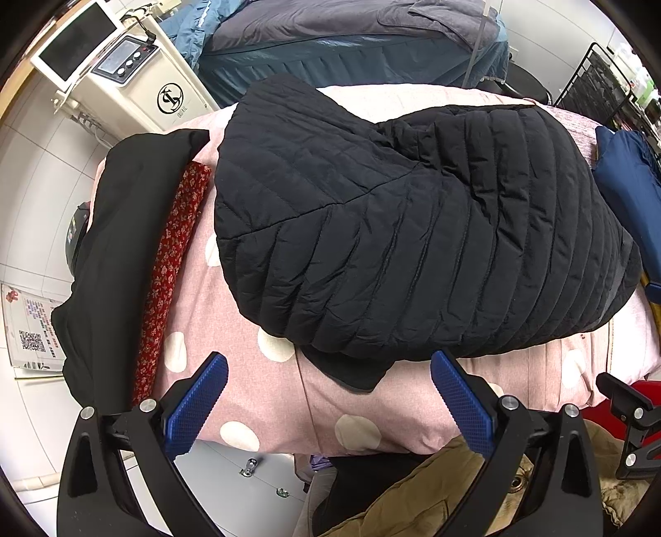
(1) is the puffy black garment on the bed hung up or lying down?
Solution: it's lying down across the bed.
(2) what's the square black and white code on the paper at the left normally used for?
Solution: scanning with a phone
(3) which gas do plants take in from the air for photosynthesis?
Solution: carbon dioxide
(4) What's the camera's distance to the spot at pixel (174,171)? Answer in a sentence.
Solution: The spot at pixel (174,171) appears at a camera distance of 27.8 cm.
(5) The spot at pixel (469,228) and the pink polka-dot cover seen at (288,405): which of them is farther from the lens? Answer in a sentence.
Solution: Of the spot at pixel (469,228) and the pink polka-dot cover seen at (288,405), the more remote from the camera is the pink polka-dot cover seen at (288,405).
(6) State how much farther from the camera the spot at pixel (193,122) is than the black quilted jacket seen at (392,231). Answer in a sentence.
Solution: The front-to-back separation from the black quilted jacket seen at (392,231) back to the spot at pixel (193,122) is 27.8 cm.
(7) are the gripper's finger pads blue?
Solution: yes, they're blue
